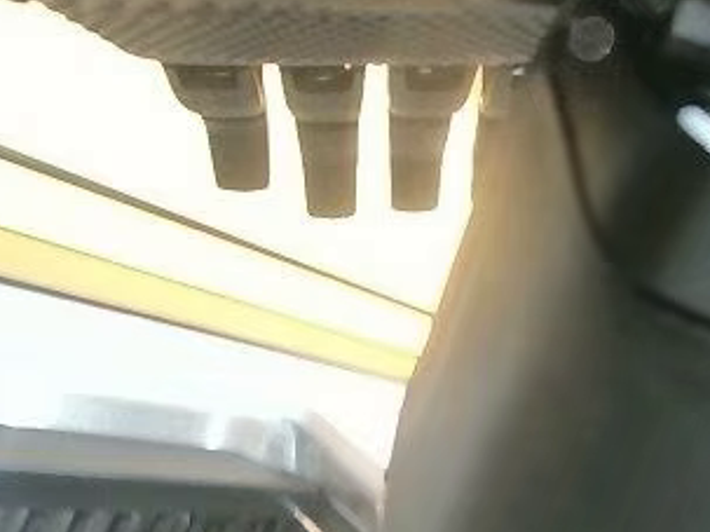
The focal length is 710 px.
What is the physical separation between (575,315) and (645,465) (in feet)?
0.046

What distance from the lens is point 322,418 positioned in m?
0.453

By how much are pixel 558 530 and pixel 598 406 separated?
0.045 ft

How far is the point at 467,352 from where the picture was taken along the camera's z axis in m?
0.065

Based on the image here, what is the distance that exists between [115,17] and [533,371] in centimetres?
5.5

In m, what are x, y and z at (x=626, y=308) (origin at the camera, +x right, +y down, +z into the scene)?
(0.020, 0.003, 0.051)

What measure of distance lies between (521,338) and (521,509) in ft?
0.053

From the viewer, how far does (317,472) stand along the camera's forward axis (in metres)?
0.421

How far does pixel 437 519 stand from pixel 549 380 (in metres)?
0.022

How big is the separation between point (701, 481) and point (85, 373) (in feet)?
1.167

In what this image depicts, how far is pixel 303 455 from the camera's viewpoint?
1.423 ft

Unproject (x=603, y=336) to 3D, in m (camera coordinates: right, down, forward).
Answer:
(0.019, 0.005, 0.053)

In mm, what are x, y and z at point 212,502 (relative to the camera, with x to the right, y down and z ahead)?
(-73, 122, 377)

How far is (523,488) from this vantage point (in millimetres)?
62

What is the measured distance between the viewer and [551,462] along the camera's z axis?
2.33 inches

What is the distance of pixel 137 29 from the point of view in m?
0.078

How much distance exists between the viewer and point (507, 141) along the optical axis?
5.9 centimetres

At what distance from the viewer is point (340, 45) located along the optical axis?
80 mm
